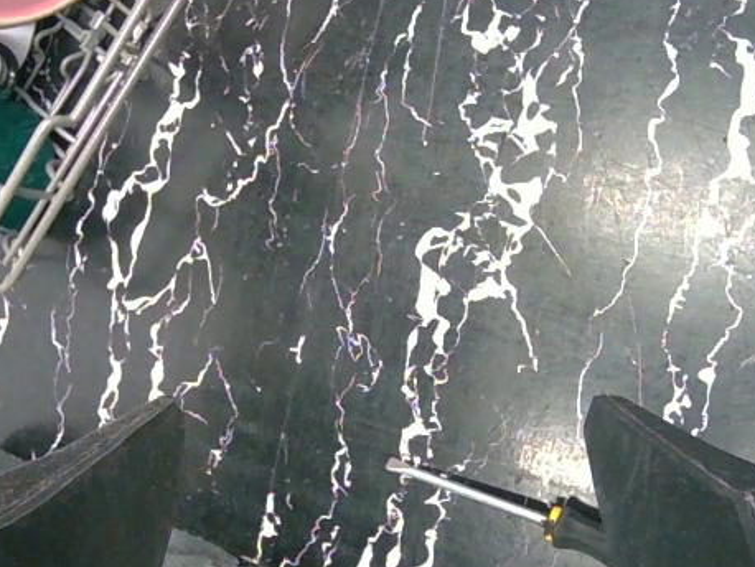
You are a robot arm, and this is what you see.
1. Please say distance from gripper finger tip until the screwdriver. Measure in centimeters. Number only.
22.5
